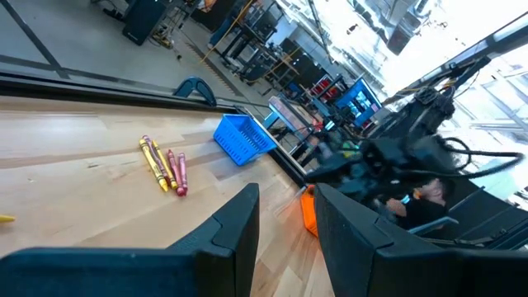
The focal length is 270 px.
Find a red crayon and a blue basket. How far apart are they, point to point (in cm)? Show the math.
Red crayon: pixel (180, 190), depth ~ 36.6 cm
Blue basket: pixel (241, 137), depth ~ 54.7 cm
Difference in the image plane ~ 10.6 cm
Depth difference = 54.7 - 36.6 = 18.1 cm
Straight-line distance = sqrt(difference in the image plane**2 + depth difference**2) = sqrt(10.6**2 + 18.1**2) = 21.0 cm
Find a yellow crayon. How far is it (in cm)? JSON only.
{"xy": [143, 144], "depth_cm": 37.8}
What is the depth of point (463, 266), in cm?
3.7
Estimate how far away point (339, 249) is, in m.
0.08
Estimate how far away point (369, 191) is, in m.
0.38
